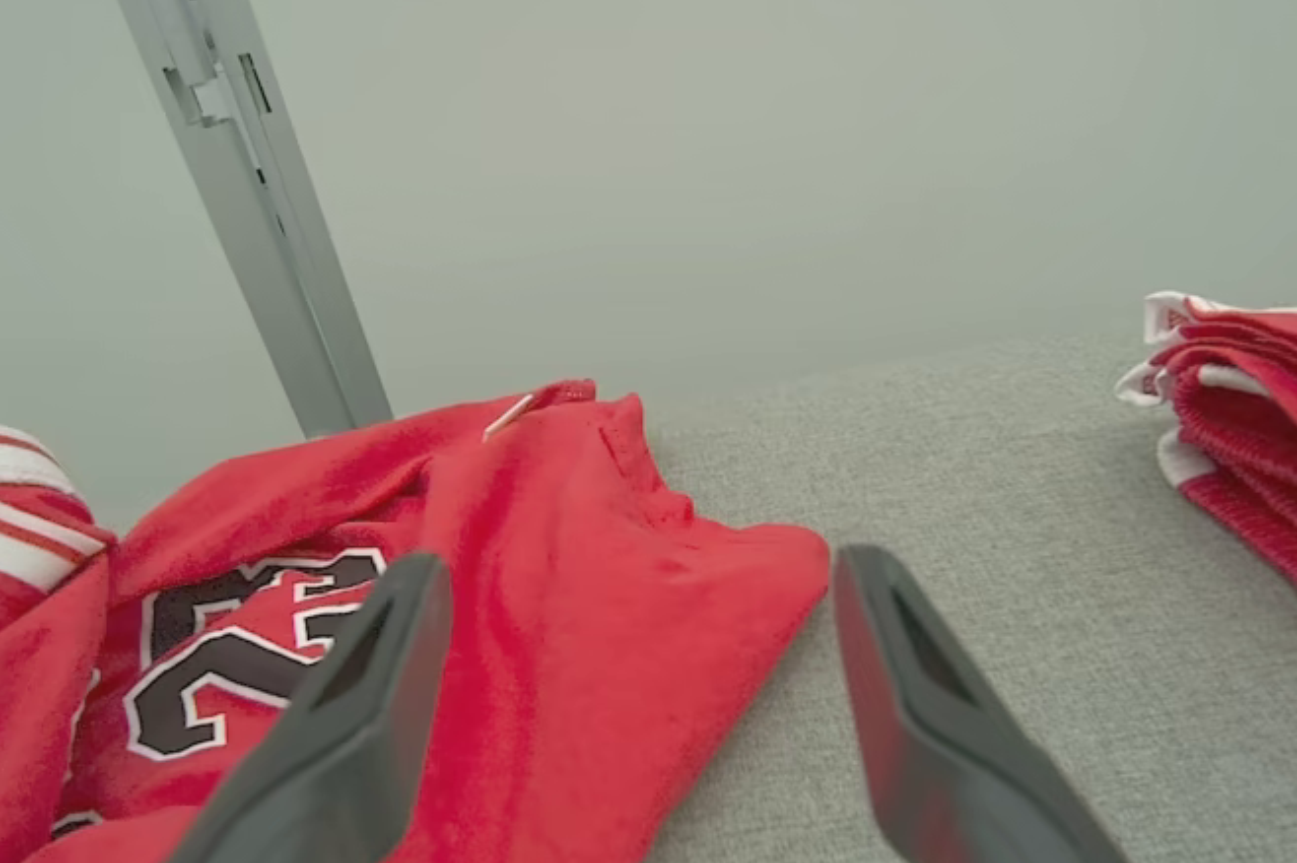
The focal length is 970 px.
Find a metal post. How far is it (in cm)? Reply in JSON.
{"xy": [233, 132], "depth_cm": 62.5}
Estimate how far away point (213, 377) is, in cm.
71.1
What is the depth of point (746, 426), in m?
0.37
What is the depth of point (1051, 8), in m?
0.58
